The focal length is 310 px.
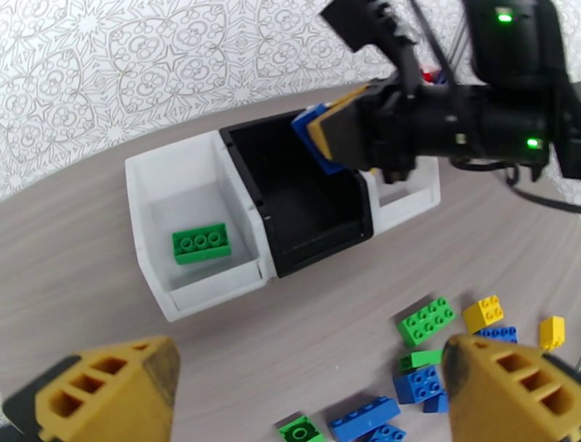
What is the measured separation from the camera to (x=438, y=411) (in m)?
0.225

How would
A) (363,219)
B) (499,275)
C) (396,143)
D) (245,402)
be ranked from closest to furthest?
1. (396,143)
2. (245,402)
3. (363,219)
4. (499,275)

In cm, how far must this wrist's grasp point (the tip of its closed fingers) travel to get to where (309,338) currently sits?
21.8

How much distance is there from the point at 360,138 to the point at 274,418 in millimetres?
264

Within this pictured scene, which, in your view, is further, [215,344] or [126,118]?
[126,118]

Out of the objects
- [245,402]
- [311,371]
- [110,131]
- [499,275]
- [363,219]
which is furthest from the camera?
[110,131]

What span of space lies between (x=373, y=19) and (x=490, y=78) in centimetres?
8.5

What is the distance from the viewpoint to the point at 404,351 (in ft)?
0.957

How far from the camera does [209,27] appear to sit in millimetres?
388

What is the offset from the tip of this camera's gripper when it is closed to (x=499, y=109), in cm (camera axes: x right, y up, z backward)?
(12.5, 11.5, -6.9)

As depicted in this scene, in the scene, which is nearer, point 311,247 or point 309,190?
point 311,247

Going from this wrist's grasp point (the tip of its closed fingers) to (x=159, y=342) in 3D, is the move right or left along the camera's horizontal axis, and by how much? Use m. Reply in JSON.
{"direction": "left", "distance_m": 0.048}

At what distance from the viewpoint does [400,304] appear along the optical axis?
1.066ft

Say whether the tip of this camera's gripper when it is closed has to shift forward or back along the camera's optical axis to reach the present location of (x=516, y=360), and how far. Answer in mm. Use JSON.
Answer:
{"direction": "back", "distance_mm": 24}

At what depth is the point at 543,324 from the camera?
30.3cm

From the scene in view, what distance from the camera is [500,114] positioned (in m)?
0.159

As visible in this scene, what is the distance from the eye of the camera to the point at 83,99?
13.82 inches

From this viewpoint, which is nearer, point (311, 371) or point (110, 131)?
point (311, 371)

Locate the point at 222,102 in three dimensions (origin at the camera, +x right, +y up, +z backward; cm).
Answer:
(-15.1, 19.8, -51.6)

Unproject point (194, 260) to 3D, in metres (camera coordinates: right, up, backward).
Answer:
(-0.121, -0.054, -0.313)

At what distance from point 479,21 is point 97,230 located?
45.0cm

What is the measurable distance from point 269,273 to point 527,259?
40.2 centimetres

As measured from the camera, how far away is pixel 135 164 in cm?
30.5

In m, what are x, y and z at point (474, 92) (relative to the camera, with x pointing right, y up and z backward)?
(0.117, 0.082, -0.172)

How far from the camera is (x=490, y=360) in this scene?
0.216 feet

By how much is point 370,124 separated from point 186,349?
0.887ft

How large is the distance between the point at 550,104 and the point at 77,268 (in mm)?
498
